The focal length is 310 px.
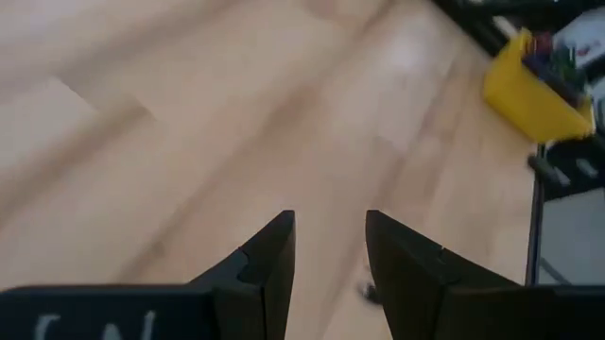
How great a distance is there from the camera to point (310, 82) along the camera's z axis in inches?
13.27

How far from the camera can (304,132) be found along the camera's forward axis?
0.998 feet

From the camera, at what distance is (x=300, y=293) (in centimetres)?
23.7

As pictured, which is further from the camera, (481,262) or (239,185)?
(481,262)

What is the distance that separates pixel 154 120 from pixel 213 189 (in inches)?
2.86

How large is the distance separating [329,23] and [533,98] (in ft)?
1.029

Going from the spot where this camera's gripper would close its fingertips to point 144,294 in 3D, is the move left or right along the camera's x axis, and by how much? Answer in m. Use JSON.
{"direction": "left", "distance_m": 0.029}

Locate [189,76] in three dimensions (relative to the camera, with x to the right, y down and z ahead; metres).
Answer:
(-0.104, -0.087, 0.273)

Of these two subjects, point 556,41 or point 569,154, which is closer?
point 556,41

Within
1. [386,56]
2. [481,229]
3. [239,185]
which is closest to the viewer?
[239,185]

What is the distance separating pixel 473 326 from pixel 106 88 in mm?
276

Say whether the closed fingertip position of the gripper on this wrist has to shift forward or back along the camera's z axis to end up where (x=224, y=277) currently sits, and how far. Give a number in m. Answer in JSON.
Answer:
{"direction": "back", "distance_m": 0.049}

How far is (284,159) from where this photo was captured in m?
0.281

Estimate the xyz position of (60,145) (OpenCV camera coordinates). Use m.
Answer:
(-0.167, -0.018, 0.206)

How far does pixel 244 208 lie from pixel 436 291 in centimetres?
19.8

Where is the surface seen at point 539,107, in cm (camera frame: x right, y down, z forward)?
(34.1, -9.6, 44.1)

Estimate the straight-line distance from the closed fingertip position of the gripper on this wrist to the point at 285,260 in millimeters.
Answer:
34

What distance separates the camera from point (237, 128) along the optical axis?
0.273 metres

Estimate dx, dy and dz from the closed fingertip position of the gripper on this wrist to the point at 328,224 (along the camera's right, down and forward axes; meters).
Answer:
(0.011, 0.027, 0.164)

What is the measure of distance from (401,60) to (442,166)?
168mm

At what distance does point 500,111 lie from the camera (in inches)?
19.11

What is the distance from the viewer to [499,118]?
49.4 centimetres

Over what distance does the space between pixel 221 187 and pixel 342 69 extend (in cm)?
21.9

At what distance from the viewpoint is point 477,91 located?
50.4 cm

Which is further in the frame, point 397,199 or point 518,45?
point 518,45

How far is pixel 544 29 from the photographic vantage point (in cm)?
50.1

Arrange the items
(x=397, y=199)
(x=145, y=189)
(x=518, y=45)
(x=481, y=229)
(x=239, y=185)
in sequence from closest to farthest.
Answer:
(x=145, y=189) < (x=239, y=185) < (x=397, y=199) < (x=481, y=229) < (x=518, y=45)
